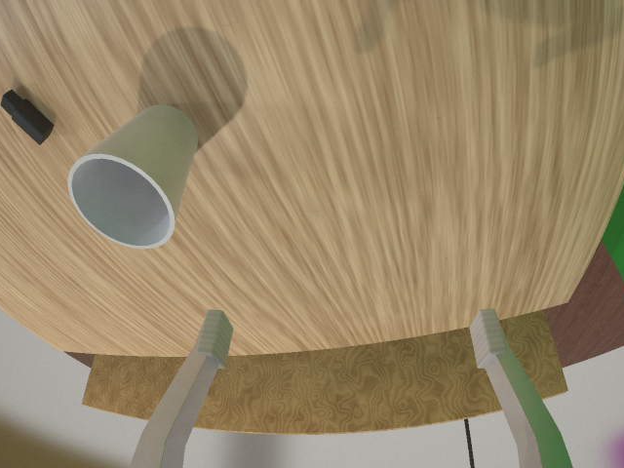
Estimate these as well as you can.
[request] Using depth, how far is the cup at column 125, row 190 from the plug at column 27, row 116? Measure in cm.
[reply] roughly 11.8 cm
[request] Is pixel column 473, row 19 further away from the camera than the plug at column 27, row 116?
[reply] no
[request] Could you estimate how far the cup at column 125, row 190 is from the camera? Measure in cm.
[reply] roughly 20.2 cm
